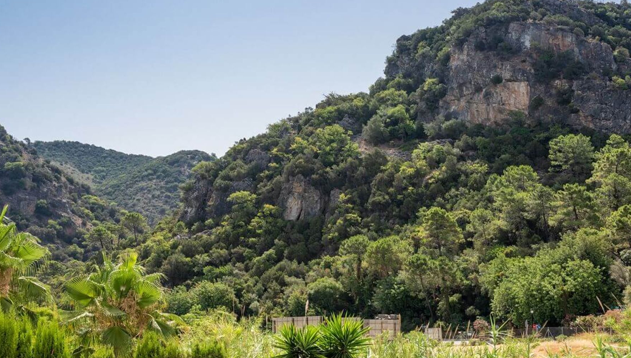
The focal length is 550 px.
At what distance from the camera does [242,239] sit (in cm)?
7194

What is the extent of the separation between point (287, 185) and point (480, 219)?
110 ft

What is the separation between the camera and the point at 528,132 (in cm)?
7177

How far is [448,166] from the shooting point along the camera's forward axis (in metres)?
67.9

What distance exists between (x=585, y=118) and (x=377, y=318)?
157ft

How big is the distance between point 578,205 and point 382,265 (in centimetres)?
1736

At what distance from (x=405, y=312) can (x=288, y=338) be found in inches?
1375

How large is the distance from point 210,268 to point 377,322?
39.5m

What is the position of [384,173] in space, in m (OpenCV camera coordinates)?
(9.01, -0.77, 72.31)

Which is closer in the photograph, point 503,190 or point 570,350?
point 570,350

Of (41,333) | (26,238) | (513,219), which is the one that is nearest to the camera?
(41,333)

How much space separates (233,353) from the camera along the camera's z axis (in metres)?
15.0

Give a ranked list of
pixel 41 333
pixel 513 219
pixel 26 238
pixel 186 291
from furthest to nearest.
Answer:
pixel 186 291, pixel 513 219, pixel 26 238, pixel 41 333

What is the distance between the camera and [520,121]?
7488 centimetres

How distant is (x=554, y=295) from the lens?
33.6 metres

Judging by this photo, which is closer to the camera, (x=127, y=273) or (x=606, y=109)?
(x=127, y=273)

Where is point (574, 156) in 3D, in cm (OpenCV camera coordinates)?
(2729, -239, 5845)

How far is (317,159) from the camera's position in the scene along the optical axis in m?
79.6

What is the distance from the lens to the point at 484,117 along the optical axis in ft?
259

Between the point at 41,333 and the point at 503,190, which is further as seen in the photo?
the point at 503,190

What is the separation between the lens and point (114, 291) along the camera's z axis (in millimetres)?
13717

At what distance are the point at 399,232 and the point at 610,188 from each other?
2275 centimetres

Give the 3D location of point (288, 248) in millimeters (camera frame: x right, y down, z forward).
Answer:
(-3276, 8442, 67442)
